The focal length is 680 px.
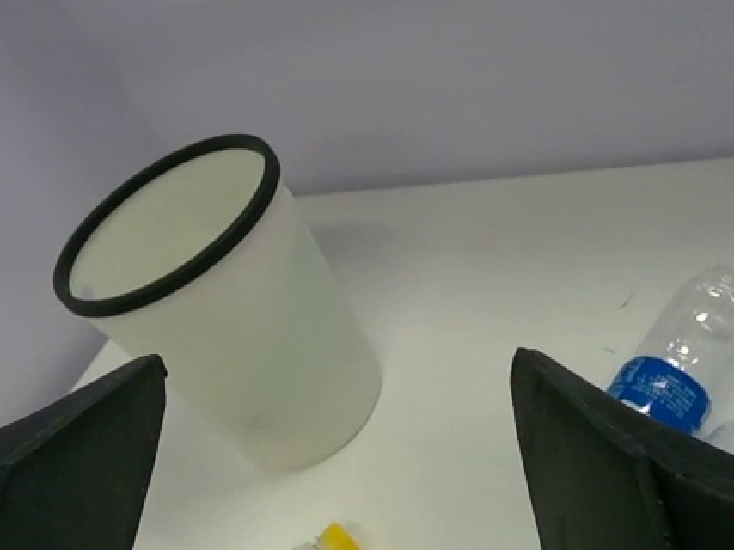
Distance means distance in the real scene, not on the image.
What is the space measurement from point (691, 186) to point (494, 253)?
0.20 metres

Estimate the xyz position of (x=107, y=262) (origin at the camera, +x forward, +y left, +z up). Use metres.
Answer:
(0.560, 0.215, 0.011)

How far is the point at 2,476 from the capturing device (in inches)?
3.26

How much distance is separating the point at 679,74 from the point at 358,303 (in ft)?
1.25

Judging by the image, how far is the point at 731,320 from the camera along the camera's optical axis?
46.9cm

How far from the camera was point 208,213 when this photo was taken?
598 millimetres

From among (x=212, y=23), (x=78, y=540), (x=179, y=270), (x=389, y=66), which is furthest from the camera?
(x=212, y=23)

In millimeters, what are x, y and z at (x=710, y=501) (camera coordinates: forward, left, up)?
(69, -35, -23)

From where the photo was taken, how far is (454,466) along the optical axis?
54.0cm

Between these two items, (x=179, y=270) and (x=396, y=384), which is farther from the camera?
(x=396, y=384)

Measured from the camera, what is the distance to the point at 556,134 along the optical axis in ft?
2.37

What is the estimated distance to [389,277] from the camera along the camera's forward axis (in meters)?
0.74

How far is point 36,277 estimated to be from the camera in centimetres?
85.4

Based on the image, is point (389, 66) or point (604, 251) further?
point (389, 66)

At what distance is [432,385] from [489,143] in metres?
0.30

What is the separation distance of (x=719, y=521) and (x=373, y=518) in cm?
50.4

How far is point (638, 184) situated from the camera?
0.68 metres

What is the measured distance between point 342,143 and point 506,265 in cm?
29.2

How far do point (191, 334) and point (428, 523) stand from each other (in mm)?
228

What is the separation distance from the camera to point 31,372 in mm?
848

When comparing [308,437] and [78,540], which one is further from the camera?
[308,437]

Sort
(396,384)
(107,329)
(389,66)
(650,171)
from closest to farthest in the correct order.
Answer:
(107,329) → (396,384) → (650,171) → (389,66)

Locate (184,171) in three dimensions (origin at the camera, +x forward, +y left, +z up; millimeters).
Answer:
(587, 158, 90)
